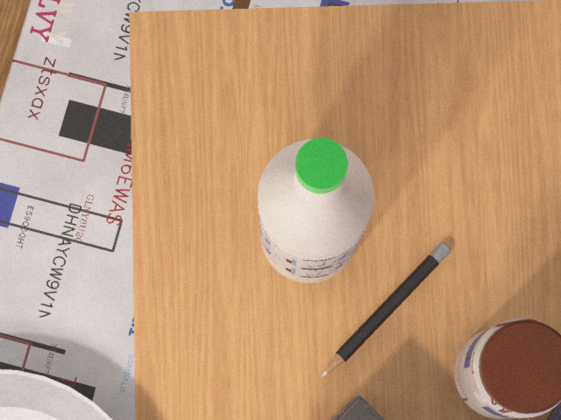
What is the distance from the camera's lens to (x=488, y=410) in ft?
3.32

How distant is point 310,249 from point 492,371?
0.515 ft

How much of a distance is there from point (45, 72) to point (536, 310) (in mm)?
430

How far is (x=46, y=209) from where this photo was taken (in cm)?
110.5

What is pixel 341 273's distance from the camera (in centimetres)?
109.8

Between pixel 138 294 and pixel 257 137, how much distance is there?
155 millimetres

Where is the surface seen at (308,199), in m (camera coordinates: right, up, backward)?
(0.017, 0.007, -0.847)

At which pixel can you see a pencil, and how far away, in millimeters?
(388,306), 1085 millimeters

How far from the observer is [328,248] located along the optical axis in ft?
2.98

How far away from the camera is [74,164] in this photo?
1.11 metres

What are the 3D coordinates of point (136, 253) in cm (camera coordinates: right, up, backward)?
(-11.3, -3.4, -110.0)

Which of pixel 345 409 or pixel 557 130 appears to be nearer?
pixel 345 409

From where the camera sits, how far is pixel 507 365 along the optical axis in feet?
3.14

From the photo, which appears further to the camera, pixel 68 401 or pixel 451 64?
pixel 451 64

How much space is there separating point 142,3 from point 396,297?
311 millimetres

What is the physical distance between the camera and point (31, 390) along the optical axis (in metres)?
1.05

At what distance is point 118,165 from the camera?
3.645ft

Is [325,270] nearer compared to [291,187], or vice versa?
[291,187]
